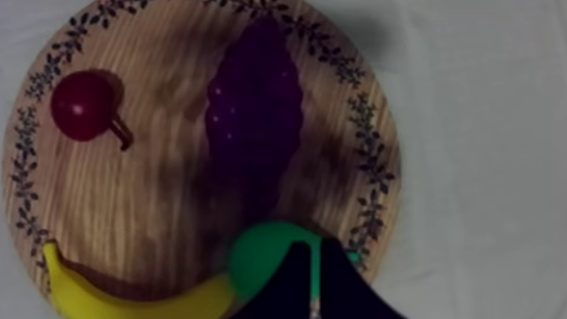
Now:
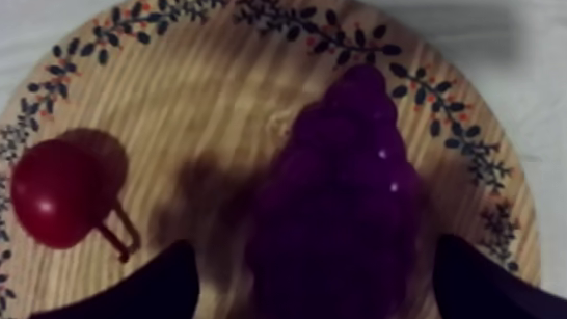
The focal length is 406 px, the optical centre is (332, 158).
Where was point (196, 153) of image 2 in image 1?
[168, 78]
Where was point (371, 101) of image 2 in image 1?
[268, 31]
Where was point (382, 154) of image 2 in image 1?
[277, 61]
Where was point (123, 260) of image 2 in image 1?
[123, 149]
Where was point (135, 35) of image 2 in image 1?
[126, 9]
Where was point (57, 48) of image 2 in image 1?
[73, 19]
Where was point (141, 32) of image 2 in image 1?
[130, 7]
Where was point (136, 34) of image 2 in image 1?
[127, 8]
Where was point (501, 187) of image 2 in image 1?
[358, 83]
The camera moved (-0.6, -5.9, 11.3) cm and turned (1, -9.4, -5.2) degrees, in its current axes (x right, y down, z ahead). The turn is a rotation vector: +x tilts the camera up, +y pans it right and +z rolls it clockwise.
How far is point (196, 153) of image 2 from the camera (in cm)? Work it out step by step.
In image 1: (168, 78)
Lens distortion: too large to triangulate
Depth ≈ 17.3 cm
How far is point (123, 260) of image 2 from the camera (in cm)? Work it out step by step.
In image 1: (123, 149)
Lens distortion: too large to triangulate
Depth ≈ 16.1 cm
